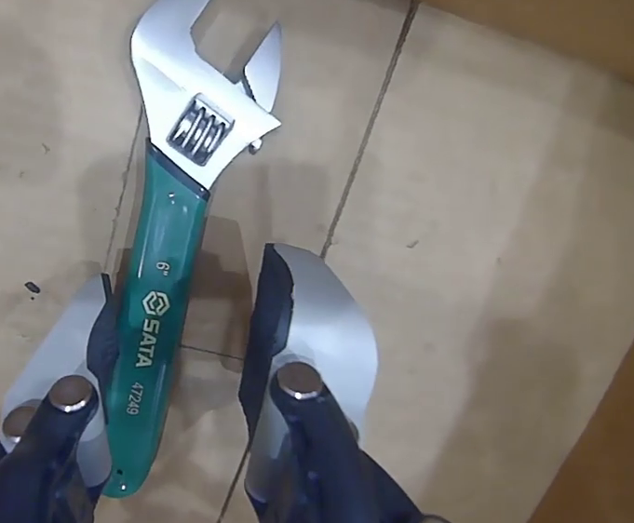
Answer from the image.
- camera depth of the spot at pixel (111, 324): 4.1 in
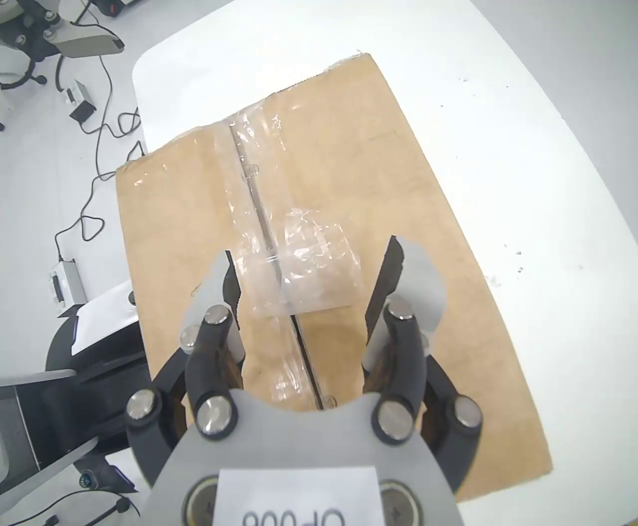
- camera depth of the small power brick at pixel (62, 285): 41.8 in
